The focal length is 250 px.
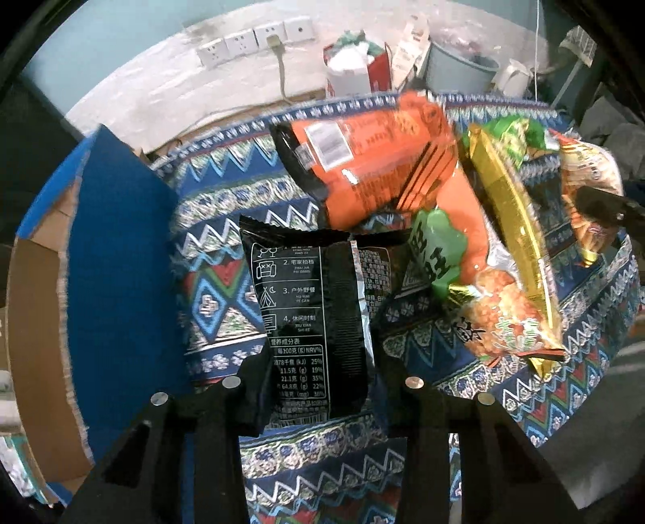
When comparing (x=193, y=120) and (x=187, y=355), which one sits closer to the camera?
(x=187, y=355)

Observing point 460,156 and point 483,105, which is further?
point 483,105

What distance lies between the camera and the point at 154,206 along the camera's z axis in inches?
6.93

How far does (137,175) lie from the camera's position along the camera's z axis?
155 millimetres

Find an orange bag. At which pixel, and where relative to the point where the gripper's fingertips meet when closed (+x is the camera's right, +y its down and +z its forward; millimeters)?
(371, 161), offset (32, -104, 13)

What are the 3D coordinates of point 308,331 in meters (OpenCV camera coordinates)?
(-0.005, 0.023, 0.094)

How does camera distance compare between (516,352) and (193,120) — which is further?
(193,120)

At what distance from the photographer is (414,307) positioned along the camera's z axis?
182 mm

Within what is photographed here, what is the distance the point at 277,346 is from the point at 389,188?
12.7 cm

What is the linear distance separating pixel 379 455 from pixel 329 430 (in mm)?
44

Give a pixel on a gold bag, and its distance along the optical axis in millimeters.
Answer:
(512,225), 142 millimeters

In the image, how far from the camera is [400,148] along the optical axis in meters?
0.14

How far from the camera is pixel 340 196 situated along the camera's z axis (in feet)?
0.52

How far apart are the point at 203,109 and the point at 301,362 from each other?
0.88 meters

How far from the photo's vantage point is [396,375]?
0.268 ft

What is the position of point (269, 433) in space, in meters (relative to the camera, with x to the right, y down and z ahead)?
(-0.036, 0.113, 0.143)

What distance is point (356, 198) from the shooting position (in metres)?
0.16

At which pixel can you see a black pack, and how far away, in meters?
[310, 306], 0.097 meters

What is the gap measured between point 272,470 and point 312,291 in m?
0.14

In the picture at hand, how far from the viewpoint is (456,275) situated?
13.4 centimetres

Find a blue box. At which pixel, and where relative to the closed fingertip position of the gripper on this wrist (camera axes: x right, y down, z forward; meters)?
[113, 258], offset (-0.130, -0.043, -0.016)
